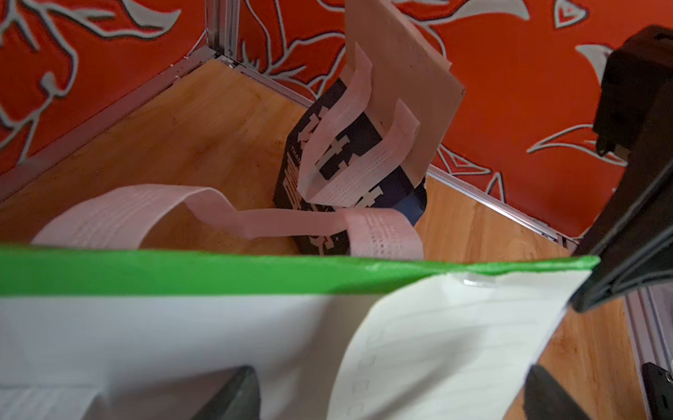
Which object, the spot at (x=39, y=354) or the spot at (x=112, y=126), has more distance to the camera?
The spot at (x=112, y=126)
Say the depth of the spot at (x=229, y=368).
9.6 centimeters
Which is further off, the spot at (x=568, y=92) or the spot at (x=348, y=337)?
The spot at (x=568, y=92)
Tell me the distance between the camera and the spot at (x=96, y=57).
41.7 centimeters
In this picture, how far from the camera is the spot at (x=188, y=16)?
51.5 centimeters
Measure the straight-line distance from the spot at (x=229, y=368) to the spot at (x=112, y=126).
41.9 centimeters
